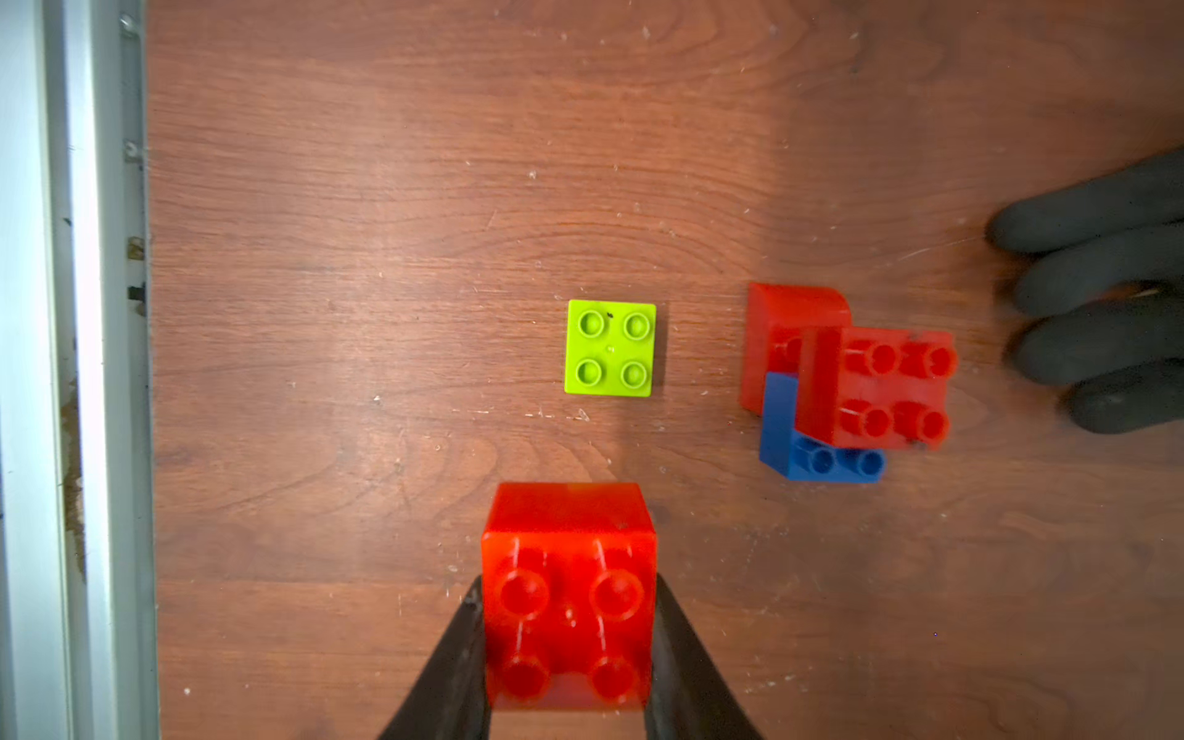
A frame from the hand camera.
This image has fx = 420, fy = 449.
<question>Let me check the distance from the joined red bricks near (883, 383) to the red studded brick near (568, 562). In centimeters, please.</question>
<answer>10.1 centimeters.</answer>
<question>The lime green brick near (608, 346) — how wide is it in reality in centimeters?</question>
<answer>3.2 centimeters.</answer>
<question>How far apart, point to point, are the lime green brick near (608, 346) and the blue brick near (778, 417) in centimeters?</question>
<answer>6.2 centimeters.</answer>
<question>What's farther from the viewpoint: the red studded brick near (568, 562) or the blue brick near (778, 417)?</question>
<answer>The blue brick.</answer>
